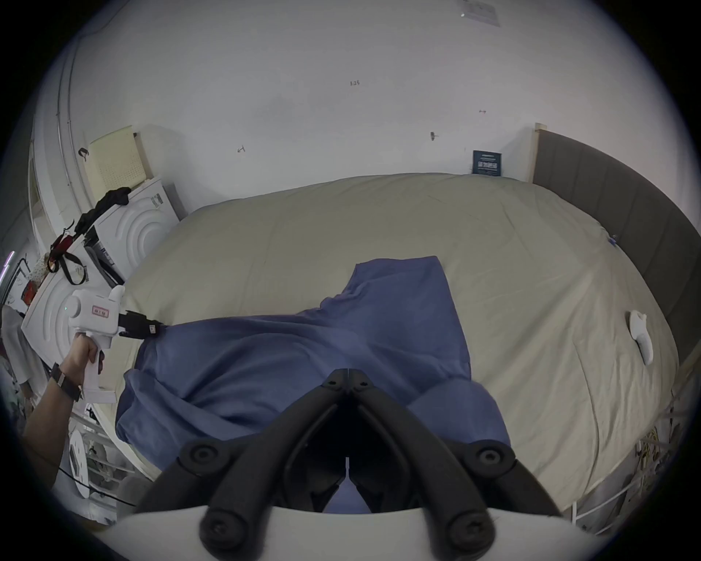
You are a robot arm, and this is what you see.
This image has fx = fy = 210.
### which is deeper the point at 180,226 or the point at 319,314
the point at 180,226

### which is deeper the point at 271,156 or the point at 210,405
the point at 271,156

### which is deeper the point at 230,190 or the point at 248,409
the point at 230,190

